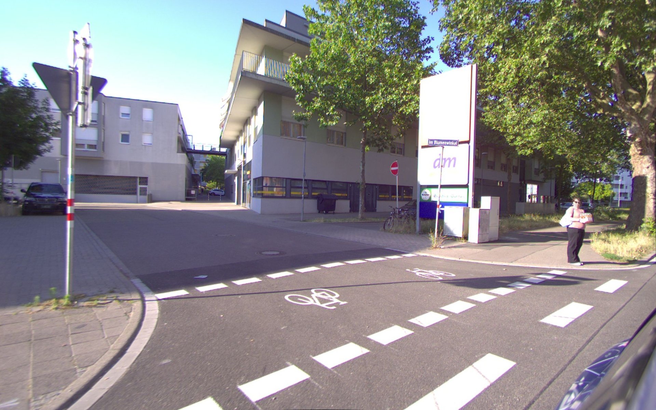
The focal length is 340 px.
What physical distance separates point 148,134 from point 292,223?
33032 millimetres

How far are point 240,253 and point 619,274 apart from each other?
8345 millimetres

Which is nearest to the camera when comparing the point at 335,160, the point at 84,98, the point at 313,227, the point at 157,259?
the point at 84,98

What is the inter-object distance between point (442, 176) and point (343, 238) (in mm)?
4516

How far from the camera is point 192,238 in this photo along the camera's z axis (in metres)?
10.5

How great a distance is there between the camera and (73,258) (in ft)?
24.4

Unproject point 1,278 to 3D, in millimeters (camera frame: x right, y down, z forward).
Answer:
(-5233, 1205, 5504)

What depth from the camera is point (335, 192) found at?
2657 cm

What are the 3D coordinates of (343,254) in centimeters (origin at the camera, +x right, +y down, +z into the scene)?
(51, 128, 847)

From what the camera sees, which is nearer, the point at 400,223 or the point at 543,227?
the point at 400,223

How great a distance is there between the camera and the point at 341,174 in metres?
26.9

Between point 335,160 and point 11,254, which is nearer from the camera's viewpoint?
point 11,254

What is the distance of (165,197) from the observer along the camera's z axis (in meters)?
41.9

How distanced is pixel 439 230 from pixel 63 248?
12.5 m

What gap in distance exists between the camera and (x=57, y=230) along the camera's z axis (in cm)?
1162

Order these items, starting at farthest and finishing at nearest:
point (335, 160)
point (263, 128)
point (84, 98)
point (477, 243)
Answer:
point (335, 160) > point (263, 128) > point (477, 243) > point (84, 98)

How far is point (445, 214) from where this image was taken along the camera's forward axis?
1274 cm

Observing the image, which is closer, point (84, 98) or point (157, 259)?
point (84, 98)

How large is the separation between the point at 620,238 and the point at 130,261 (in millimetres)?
15965

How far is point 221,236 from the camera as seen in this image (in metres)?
11.3

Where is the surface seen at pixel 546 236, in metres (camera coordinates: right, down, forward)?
(8.52, 1.31, 12.94)

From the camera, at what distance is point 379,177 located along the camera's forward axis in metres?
29.8

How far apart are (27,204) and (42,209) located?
61 cm
